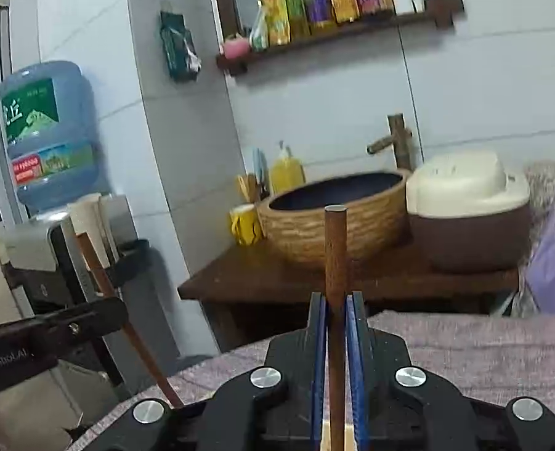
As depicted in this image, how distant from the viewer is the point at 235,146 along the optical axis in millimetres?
1243

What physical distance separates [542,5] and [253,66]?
90.9 cm

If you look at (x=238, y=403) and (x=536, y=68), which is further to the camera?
(x=536, y=68)

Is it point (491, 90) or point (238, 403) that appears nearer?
point (238, 403)

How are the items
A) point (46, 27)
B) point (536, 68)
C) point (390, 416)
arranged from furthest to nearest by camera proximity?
1. point (46, 27)
2. point (536, 68)
3. point (390, 416)

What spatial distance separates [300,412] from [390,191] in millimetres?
722

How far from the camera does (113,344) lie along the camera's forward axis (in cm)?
92.2

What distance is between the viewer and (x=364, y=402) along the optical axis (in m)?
0.07

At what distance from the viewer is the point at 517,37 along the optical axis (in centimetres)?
78.6

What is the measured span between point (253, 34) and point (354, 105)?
1.226 ft

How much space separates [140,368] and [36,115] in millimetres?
732

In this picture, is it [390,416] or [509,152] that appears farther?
[509,152]

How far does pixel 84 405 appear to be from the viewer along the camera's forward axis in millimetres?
1039

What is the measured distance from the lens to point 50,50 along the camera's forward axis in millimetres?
1000

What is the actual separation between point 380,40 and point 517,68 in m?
0.40

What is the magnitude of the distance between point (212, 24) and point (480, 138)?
3.053ft

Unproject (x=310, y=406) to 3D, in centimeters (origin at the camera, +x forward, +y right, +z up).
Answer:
(7.4, 0.6, -3.9)

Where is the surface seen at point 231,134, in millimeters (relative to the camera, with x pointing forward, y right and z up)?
(1226, -155, 299)

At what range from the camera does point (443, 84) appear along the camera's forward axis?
3.045ft

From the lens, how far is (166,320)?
1.12m

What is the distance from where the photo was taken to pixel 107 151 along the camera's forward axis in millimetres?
994

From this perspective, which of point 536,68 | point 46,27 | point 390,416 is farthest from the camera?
point 46,27

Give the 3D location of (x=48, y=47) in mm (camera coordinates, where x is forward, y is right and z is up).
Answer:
(1002, -794, 570)
